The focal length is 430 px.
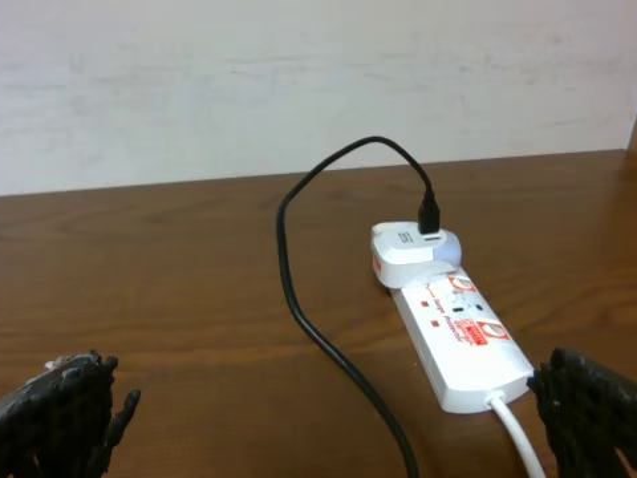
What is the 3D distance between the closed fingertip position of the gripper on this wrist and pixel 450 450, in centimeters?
19.6

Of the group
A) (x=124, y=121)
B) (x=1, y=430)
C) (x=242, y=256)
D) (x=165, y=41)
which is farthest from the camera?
(x=124, y=121)

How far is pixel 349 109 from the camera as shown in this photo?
22.99 inches

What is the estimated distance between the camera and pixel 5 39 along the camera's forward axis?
0.49 m

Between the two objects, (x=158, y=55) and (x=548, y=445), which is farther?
(x=158, y=55)

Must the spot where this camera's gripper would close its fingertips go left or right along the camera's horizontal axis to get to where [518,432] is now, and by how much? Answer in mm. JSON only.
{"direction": "right", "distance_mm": 117}

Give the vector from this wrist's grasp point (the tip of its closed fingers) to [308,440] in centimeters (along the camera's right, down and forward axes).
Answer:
(-0.6, 8.8, 16.7)

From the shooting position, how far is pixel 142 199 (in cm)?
57.8

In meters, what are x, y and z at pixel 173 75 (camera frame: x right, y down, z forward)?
(-0.180, -0.204, 0.532)

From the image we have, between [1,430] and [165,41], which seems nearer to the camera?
[1,430]

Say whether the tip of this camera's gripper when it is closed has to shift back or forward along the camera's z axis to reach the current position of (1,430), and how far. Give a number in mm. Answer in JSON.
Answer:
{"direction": "back", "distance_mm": 29}

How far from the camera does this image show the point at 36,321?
37.5cm

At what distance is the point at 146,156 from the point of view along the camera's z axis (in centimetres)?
57.9

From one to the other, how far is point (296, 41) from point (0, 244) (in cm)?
42.7

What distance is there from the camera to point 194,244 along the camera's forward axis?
46.7cm

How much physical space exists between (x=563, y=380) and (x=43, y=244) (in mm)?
546

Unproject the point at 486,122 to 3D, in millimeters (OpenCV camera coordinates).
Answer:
(243, -168, 620)

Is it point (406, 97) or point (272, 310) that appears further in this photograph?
point (406, 97)

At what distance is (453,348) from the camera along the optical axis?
0.29 m

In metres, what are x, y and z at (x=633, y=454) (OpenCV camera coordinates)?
(0.046, 0.032, 0.063)

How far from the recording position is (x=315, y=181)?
0.59 meters

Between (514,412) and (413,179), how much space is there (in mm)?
359

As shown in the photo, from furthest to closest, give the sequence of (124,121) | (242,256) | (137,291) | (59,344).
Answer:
1. (124,121)
2. (242,256)
3. (137,291)
4. (59,344)

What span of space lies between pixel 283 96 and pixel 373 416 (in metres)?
0.42

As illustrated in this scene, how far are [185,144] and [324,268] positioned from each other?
292 mm

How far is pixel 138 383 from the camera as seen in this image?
0.31 m

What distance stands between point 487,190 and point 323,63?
0.27 metres
